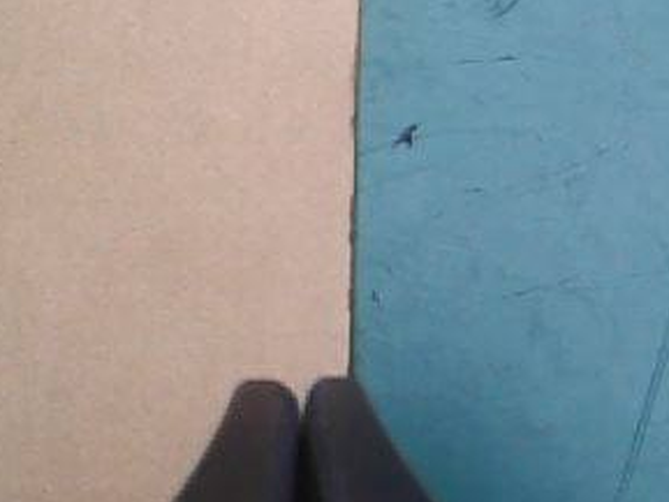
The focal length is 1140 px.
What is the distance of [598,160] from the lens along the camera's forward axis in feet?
0.734

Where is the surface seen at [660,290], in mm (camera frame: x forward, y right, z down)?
(219, 61, 7)

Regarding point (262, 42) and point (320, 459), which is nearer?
point (320, 459)

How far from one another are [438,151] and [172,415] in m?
0.072

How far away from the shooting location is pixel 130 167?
227mm

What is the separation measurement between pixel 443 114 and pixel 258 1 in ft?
0.146

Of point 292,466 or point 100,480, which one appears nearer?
point 292,466

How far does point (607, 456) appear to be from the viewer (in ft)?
0.707

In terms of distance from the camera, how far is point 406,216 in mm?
224

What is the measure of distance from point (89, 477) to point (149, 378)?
2.1cm

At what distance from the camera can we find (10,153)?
0.747 ft

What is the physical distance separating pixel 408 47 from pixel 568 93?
0.033 metres

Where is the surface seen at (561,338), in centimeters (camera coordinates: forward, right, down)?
(21.9, 4.2, 1.6)

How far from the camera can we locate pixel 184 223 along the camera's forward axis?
22.4 centimetres

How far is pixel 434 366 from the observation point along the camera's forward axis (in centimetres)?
22.0

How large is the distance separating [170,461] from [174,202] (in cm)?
5.0

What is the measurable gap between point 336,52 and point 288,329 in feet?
0.185

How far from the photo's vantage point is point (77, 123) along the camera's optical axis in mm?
228

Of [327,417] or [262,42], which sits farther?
[262,42]

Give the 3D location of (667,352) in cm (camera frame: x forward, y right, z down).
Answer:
(21.8, 6.1, 1.9)

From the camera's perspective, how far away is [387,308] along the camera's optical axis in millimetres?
222
